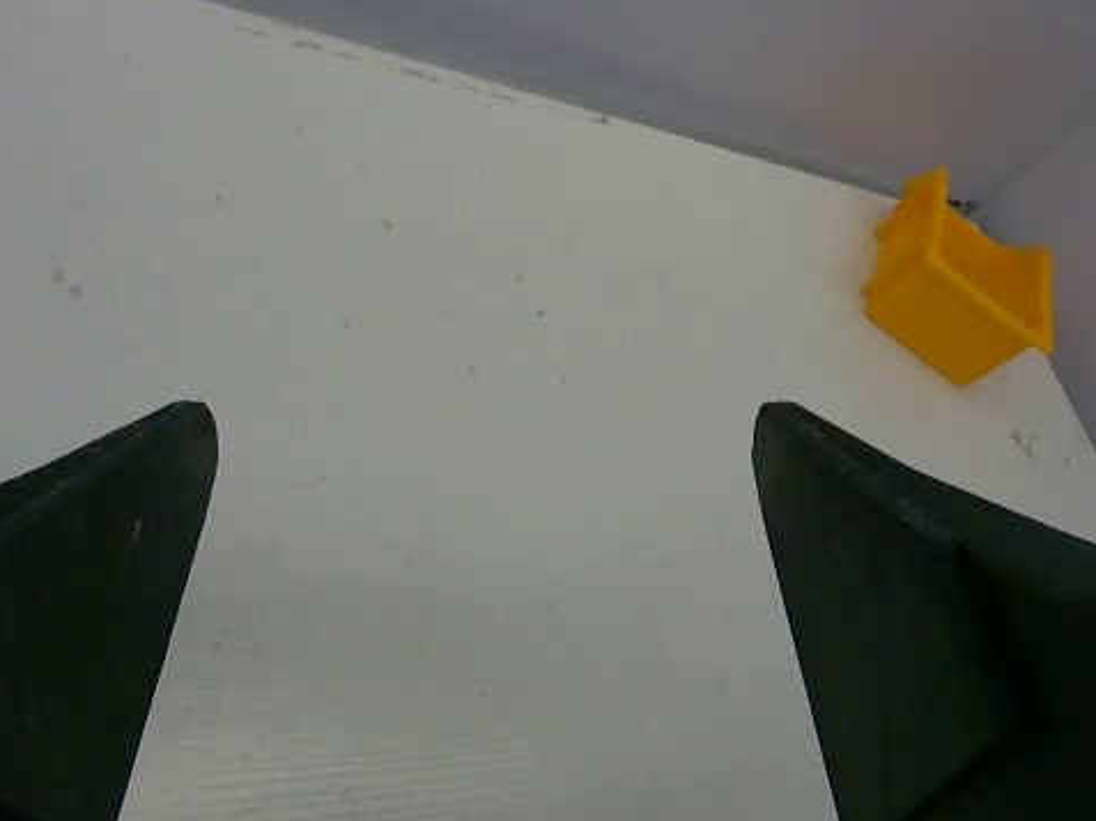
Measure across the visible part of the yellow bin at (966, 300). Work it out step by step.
Actual size ≈ 17.3 cm
Opposite edges: (883, 226), (1048, 354)
Size in the image = √((1048 − 883)² + (354 − 226)²) = 209 px
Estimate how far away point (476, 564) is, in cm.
44.2
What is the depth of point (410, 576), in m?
0.423
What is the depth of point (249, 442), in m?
0.425
